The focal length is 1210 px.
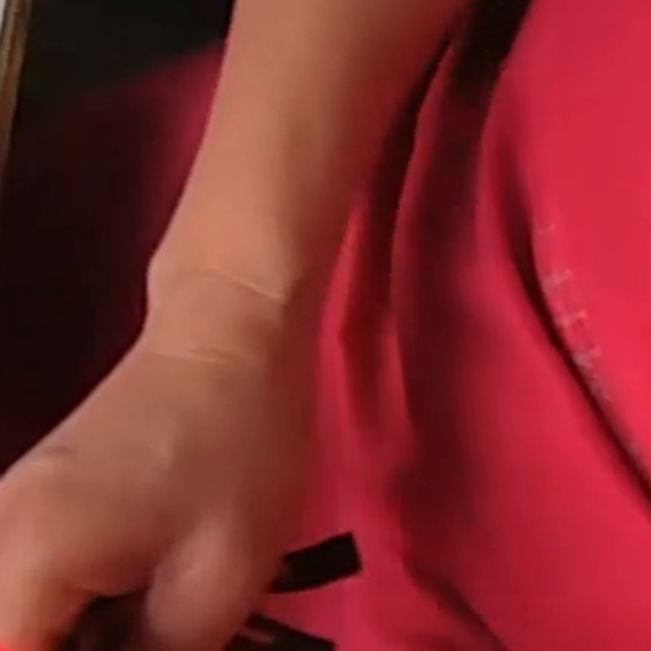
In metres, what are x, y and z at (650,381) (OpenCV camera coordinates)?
(0.080, 0.013, 0.301)

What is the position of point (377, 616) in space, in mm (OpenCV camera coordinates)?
(17, 94, 404)

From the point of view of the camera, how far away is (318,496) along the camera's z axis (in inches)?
16.39

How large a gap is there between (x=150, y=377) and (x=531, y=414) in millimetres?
112

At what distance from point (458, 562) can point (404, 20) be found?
0.163m

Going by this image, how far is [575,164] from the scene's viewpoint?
0.317m

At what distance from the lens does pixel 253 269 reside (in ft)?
1.008

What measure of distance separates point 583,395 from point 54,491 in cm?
14.3

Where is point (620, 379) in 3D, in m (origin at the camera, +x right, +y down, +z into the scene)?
(0.076, 0.014, 0.315)

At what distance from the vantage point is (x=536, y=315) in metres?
0.339

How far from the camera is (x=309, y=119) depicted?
30.7 centimetres

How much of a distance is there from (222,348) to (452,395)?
0.313ft

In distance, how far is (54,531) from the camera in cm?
27.5

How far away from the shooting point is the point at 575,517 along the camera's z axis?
339 millimetres

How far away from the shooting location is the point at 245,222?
310 millimetres

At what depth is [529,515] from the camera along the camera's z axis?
0.351 metres
